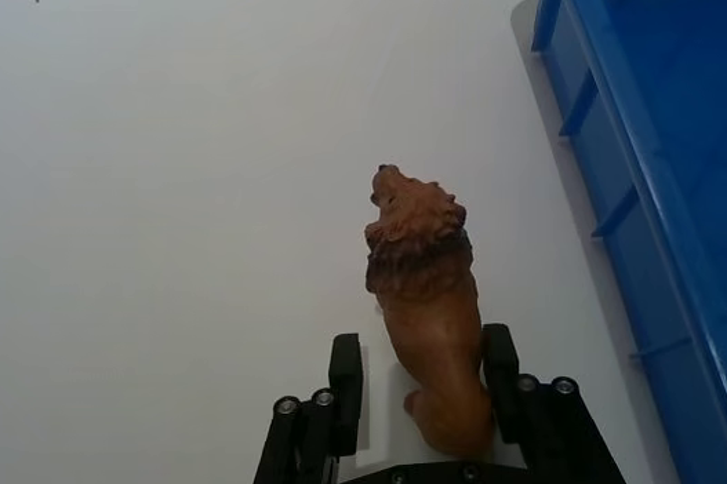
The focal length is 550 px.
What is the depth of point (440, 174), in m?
0.220
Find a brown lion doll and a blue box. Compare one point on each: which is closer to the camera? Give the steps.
Brown lion doll: at (420, 276), depth ~ 15.4 cm
Blue box: at (689, 24), depth ~ 24.4 cm
Comparison: 15.4 < 24.4
Answer: brown lion doll
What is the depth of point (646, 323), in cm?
17.8
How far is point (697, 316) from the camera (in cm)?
12.5
